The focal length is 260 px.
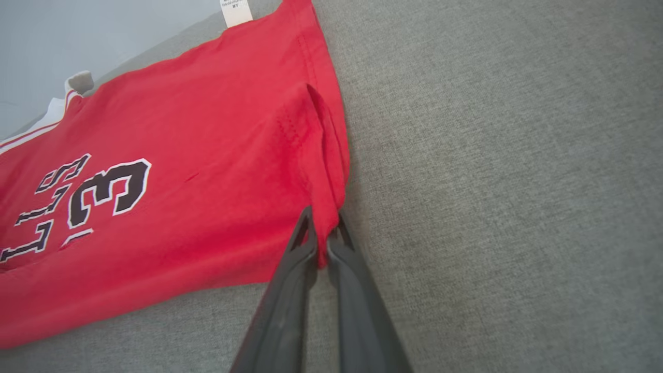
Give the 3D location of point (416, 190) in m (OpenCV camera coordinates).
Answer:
(0.039, 0.002, 0.116)

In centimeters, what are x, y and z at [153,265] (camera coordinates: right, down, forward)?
(-9.5, 4.2, 13.4)

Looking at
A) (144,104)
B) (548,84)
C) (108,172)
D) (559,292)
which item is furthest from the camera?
(144,104)

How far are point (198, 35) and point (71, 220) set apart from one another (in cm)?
19.9

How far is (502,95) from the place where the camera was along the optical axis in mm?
121

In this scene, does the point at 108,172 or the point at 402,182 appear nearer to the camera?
the point at 402,182

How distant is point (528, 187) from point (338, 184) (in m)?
0.08

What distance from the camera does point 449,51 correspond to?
143mm

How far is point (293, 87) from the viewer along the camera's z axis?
144 millimetres

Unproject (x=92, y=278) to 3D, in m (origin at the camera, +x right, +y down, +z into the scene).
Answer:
(-0.137, 0.053, 0.140)

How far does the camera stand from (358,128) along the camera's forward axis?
0.14 meters

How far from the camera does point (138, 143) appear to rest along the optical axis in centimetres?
18.2

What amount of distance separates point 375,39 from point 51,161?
0.967 feet

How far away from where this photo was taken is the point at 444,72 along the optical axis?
0.450 feet

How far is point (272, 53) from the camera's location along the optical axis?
18.1 cm

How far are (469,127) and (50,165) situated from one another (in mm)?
328

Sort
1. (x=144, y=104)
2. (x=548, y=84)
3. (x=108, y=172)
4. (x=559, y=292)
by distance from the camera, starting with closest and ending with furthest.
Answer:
(x=559, y=292) → (x=548, y=84) → (x=108, y=172) → (x=144, y=104)

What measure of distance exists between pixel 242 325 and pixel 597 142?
0.565ft

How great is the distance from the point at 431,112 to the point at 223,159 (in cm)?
11.8

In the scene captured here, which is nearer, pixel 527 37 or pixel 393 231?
pixel 393 231

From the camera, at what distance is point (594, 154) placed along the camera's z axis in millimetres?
97

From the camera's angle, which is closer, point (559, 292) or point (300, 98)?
point (559, 292)

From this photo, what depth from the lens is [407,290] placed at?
10.1 centimetres
